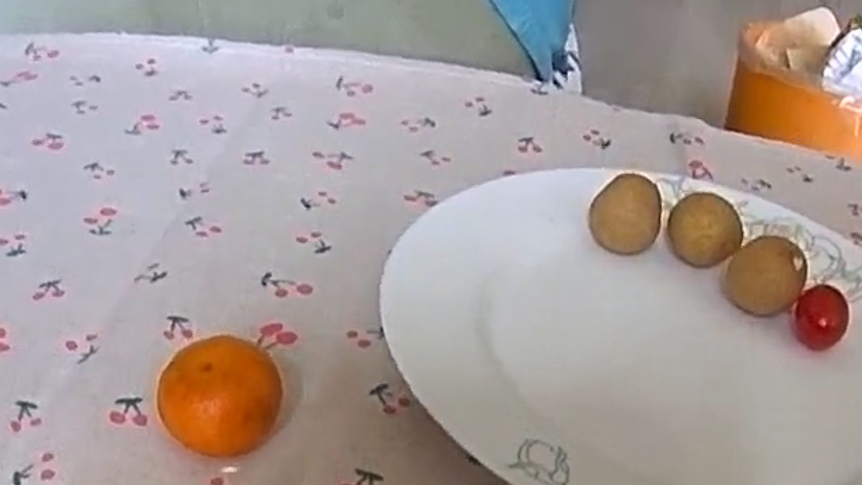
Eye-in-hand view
### the orange at 223,381 how wide
The orange at 223,381 is roughly 3 centimetres across.

### Work out how far the orange at 223,381 is from the white plate at 613,388.
In the real scene, the orange at 223,381 and the white plate at 613,388 are separated by 12 centimetres, point to point.

